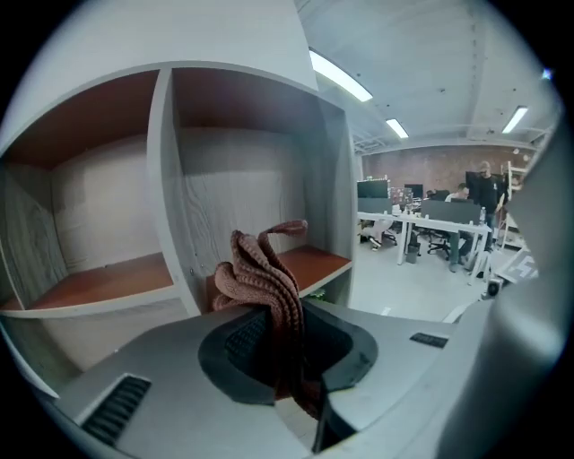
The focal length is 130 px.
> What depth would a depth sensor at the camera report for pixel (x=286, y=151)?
28 centimetres
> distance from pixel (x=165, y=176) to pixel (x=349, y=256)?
29 centimetres
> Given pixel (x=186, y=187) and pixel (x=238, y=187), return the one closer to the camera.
pixel (x=186, y=187)
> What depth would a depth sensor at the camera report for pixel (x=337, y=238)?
26 centimetres
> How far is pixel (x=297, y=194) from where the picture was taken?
31 centimetres
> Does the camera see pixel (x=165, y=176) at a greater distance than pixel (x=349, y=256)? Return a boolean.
false
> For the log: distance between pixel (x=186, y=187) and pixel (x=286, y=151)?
21 centimetres
